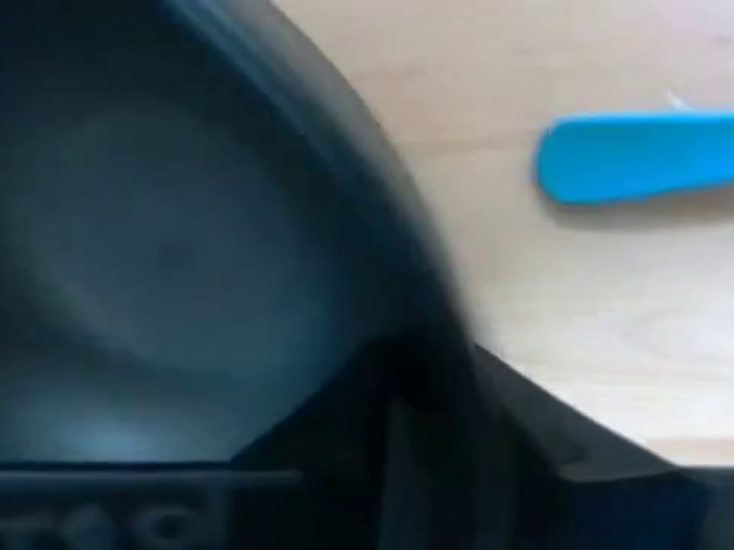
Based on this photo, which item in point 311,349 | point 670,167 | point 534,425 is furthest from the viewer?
point 311,349

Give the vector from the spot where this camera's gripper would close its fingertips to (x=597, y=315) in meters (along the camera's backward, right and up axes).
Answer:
(-0.022, 0.048, 0.009)

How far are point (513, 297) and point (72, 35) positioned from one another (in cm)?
12.5

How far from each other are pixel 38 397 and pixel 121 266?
1.86 inches

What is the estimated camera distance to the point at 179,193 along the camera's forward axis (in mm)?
123

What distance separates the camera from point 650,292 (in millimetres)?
123

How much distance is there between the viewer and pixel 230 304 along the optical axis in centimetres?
12.8

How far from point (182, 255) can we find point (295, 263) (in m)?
0.030

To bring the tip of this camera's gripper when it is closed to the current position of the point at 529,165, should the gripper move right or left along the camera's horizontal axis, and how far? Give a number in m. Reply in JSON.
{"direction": "right", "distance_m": 0.025}

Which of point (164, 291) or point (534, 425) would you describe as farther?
point (164, 291)

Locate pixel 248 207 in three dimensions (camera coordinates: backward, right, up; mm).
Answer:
(-121, -29, 16)

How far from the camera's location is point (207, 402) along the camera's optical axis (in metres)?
0.135

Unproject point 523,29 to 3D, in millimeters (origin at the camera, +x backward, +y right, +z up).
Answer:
(-100, 32, 50)

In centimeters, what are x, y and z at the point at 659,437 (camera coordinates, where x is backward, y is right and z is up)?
(-14.8, 9.0, -5.0)

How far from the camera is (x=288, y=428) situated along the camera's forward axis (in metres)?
0.065

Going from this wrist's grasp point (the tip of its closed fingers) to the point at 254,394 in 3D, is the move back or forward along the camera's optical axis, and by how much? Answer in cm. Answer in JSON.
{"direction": "forward", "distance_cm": 2.3}

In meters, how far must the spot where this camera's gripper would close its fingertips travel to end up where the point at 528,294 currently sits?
0.041

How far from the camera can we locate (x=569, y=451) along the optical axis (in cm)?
6.0

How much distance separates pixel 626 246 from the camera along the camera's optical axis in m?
0.119

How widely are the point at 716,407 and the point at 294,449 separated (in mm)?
133

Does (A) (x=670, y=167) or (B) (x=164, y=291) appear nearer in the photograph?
(A) (x=670, y=167)

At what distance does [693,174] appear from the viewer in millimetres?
105

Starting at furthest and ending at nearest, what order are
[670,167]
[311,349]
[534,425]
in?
[311,349] > [670,167] > [534,425]

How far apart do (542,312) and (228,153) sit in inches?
3.58

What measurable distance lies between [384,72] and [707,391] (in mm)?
123

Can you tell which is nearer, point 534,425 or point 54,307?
point 534,425

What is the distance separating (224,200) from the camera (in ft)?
0.398
